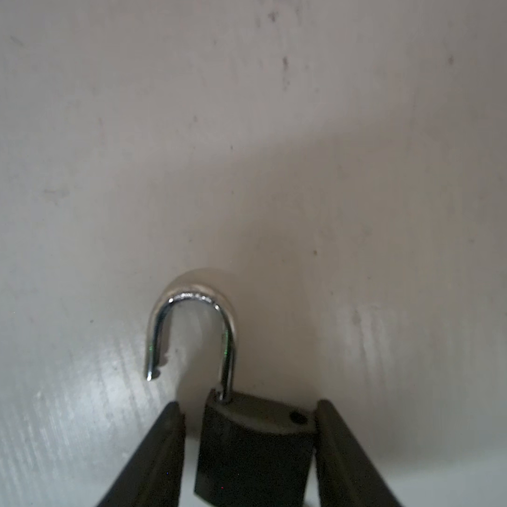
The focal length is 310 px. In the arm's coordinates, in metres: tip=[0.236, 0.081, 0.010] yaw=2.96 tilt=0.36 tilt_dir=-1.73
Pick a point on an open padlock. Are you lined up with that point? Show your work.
Open padlock: pixel (253, 456)
Going straight down, the gripper lands at: (246, 418)
Offset right in the image ≈ 0.003 m
Offset up in the image ≈ -0.003 m
Image right, in the arm's axes = (cos(yaw), sin(yaw)) = (cos(2.96), sin(2.96)) = (-0.984, 0.181)
Image up, in the arm's axes = (-sin(yaw), cos(yaw)) = (-0.181, -0.984)
Move = offset right · image right + offset up · image up = 0.003 · (-0.984, 0.181) + (-0.003) · (-0.181, -0.984) = (-0.002, 0.003) m
Goal = tip + move = (0.236, 0.081) + (-0.002, 0.003) = (0.234, 0.084) m
Length of the move = √((-0.002)² + 0.003²) = 0.004 m
Lined up (within 0.02 m)? 0.004 < 0.02, so yes
